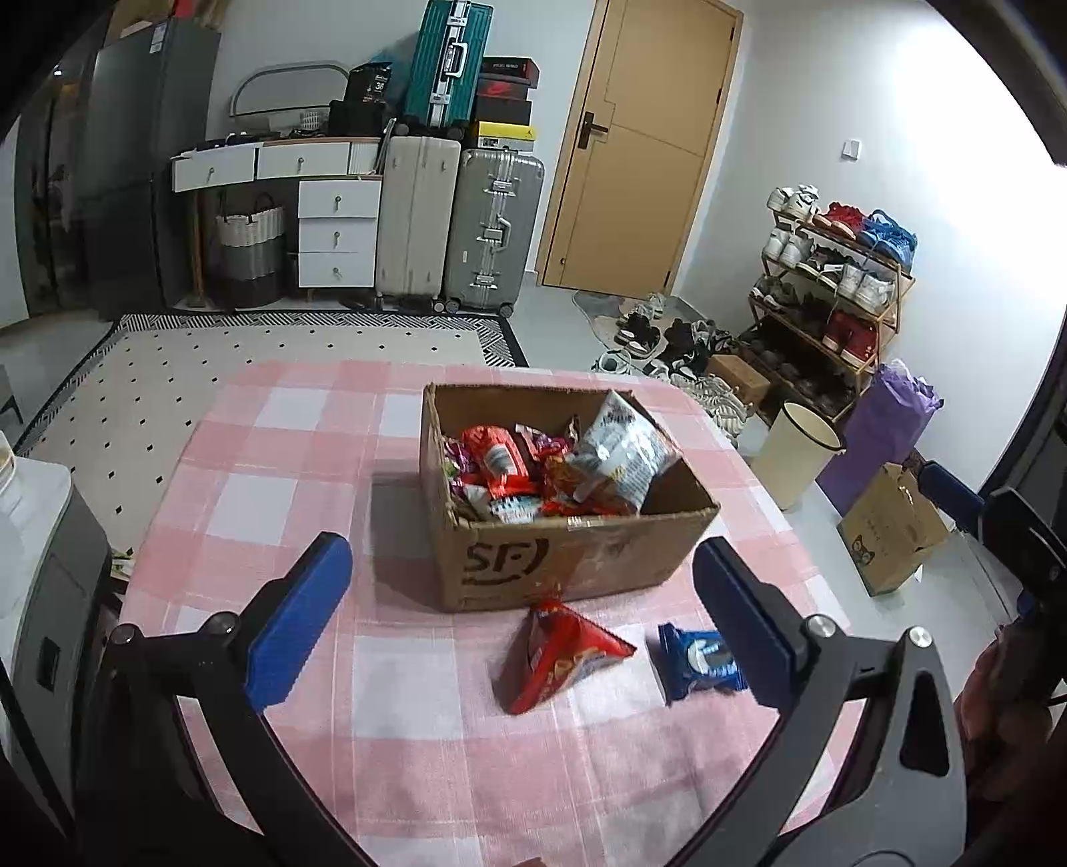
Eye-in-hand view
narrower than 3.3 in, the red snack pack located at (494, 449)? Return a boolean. True
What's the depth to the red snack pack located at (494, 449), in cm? 35.3
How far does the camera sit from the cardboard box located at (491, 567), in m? 0.271
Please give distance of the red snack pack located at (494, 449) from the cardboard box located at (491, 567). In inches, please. 4.4
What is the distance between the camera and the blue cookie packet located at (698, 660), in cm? 27.3
